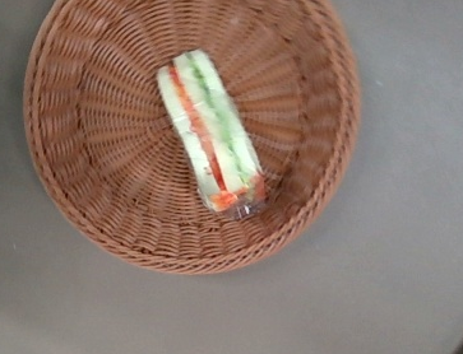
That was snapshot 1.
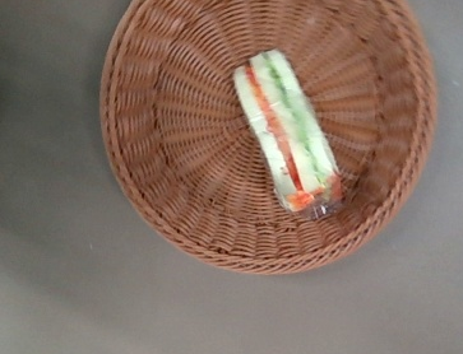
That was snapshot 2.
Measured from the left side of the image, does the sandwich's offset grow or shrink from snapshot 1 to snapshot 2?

grow

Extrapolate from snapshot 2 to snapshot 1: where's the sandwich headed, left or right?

left

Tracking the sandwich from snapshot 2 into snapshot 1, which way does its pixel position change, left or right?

left

